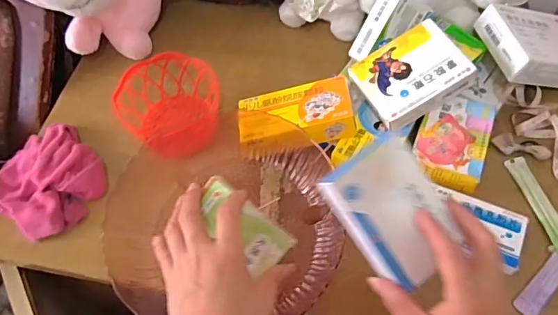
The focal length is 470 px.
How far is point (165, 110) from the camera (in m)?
0.587
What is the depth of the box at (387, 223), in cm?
39.1
